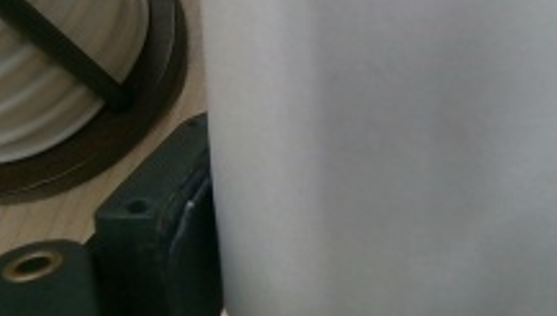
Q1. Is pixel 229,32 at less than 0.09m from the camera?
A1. yes

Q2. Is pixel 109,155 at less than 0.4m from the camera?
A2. yes

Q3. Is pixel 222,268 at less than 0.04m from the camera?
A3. no

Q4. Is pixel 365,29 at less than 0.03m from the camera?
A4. no

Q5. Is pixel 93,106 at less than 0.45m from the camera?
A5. yes

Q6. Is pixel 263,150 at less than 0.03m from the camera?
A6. no

